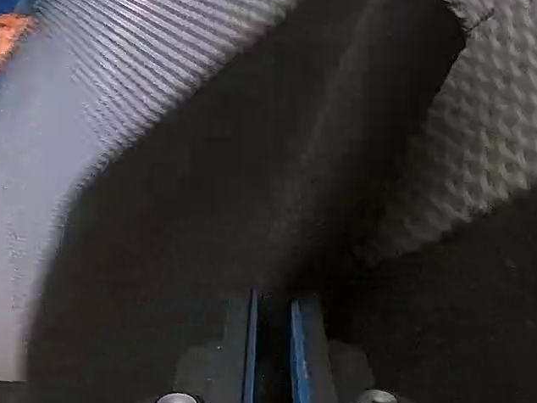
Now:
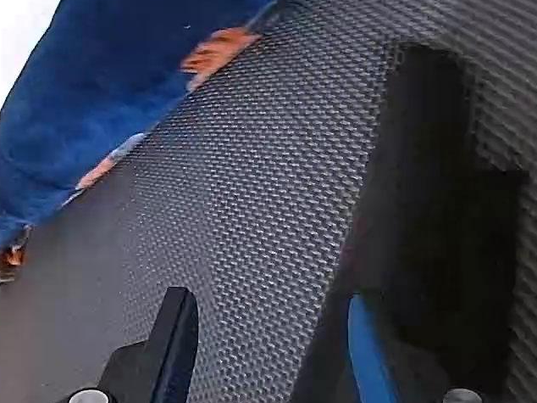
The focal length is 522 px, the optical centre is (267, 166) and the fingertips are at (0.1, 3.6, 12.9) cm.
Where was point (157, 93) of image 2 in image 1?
out of view
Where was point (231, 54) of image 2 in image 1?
[12, 37]
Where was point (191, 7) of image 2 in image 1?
out of view
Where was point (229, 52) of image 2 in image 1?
[9, 35]
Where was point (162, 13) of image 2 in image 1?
out of view
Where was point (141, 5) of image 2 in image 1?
out of view
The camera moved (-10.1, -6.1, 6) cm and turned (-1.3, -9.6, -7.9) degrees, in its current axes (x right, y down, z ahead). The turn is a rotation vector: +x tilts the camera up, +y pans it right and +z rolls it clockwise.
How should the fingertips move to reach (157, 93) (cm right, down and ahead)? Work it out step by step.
Same point in image 1: out of view, so can't triangulate
Estimated depth: about 37.0 cm
Right of the camera: about -7.9 cm
Down from the camera: about -5.3 cm
From the fingertips = (right, down, depth) - fingertips = (-7.9, -5.3, 37.0) - (0.1, 3.6, 12.9) = (-8.0, -8.9, 24.1) cm
Between the fingers? no
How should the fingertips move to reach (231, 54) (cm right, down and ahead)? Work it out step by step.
Same point in image 1: (12, 37)
Lens distortion: too large to triangulate
Estimated depth: about 34.7 cm
Right of the camera = (x - centre x) * depth / focal length = (231 - 267) * 34.7 / 522 = -2.4 cm
Down from the camera = (y - centre y) * depth / focal length = (54 - 166) * 34.7 / 522 = -7.4 cm
From the fingertips = (right, down, depth) - fingertips = (-2.4, -7.4, 34.7) - (0.1, 3.6, 12.9) = (-2.5, -11.0, 21.8) cm
Between the fingers? no
